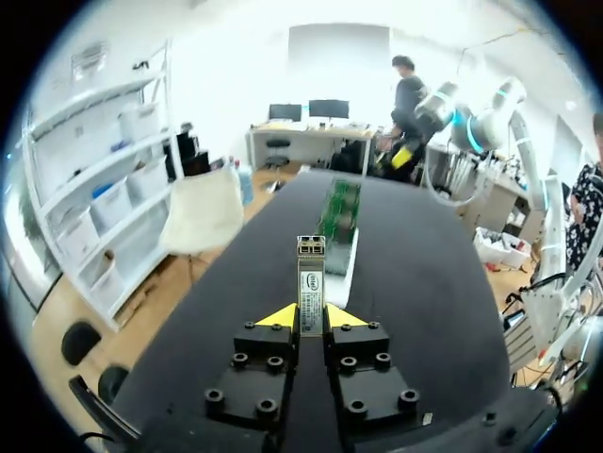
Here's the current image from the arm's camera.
Query: Not the length, the width: how wide is the slim silver metal optical module?
Result: About 0.014m.
Query: What distance separates the slim silver metal optical module from the camera?
Result: About 0.112m.
